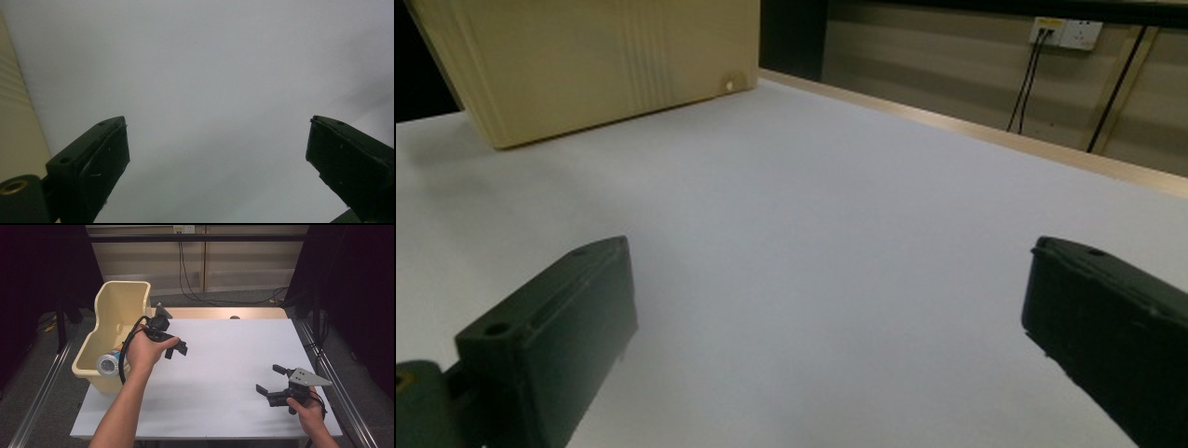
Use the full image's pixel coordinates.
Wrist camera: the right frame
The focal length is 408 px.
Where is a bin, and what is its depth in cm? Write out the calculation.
Location: (583, 66)
Endpoints: (445, 74), (757, 74)
Size in the image = 757 − 445 = 312 px
Physical size ≈ 33.0 cm
Distance from the camera = focal length × physical size / size in the image = 408 × 33.0 / 312 = 43.2 cm
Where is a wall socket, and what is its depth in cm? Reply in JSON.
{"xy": [1058, 32], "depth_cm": 115.0}
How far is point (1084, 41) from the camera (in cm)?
112.7
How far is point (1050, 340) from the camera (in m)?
0.09
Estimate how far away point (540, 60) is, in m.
0.37
